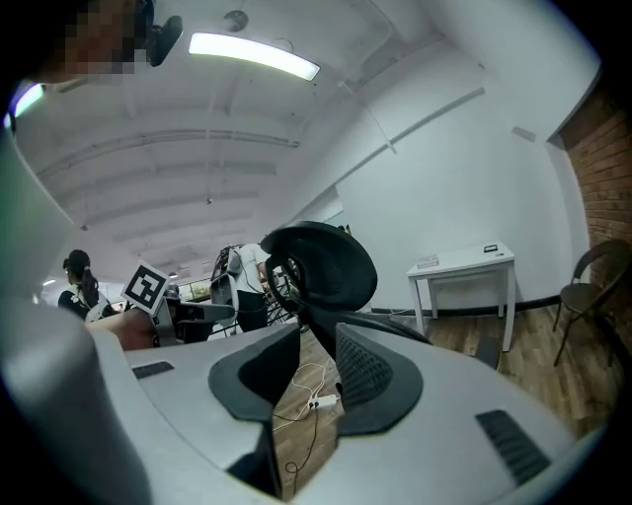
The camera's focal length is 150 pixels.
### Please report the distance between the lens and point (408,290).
1.71 m

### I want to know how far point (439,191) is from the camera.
1.22 m

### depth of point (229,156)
2.63 m

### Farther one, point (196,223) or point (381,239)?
point (196,223)

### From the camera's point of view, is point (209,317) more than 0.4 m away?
no

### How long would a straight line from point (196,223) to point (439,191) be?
6.47 m

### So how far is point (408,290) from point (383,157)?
1.71 m

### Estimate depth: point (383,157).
1.59 m

